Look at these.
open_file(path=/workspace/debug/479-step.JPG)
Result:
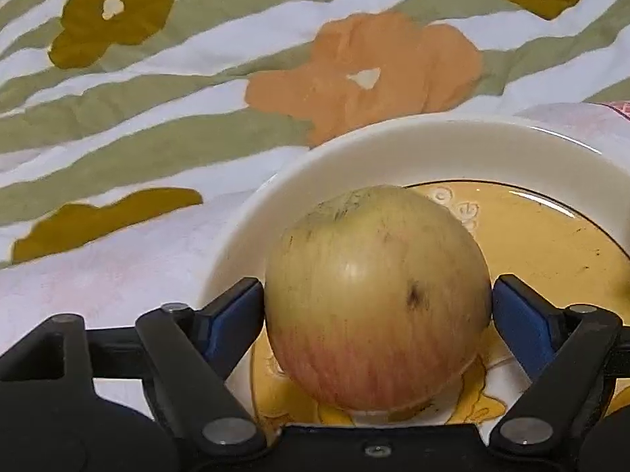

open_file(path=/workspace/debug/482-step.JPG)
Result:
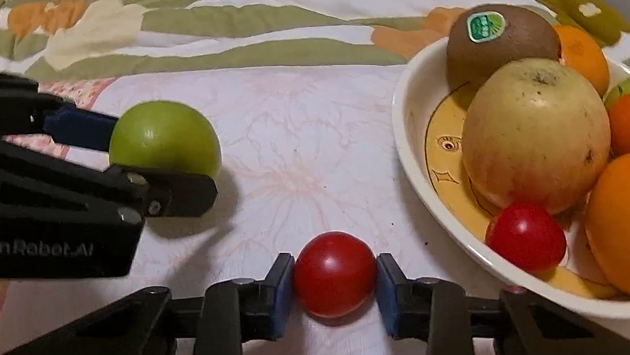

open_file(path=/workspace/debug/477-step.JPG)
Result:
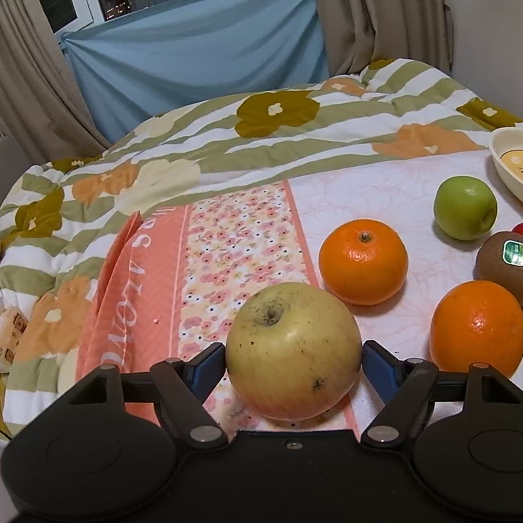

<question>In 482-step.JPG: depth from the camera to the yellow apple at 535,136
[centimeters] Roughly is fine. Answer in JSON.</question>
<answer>{"result_cm": 14}</answer>
